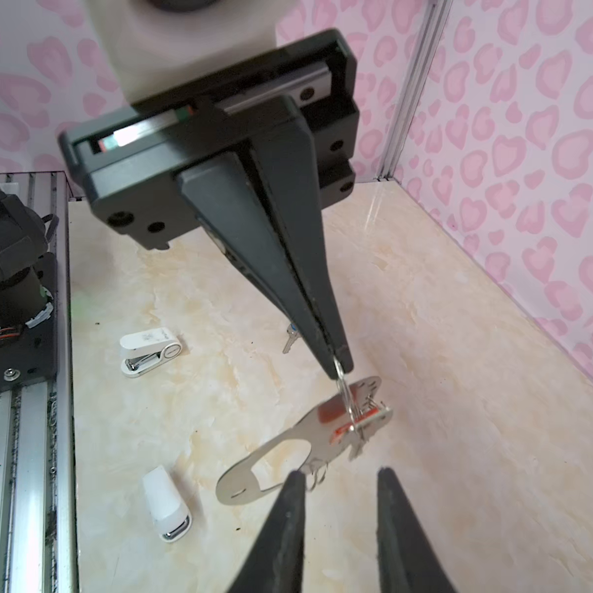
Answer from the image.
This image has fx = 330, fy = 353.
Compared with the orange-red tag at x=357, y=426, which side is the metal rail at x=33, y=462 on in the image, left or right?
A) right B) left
B)
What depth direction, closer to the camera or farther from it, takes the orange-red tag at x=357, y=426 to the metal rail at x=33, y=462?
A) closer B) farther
B)
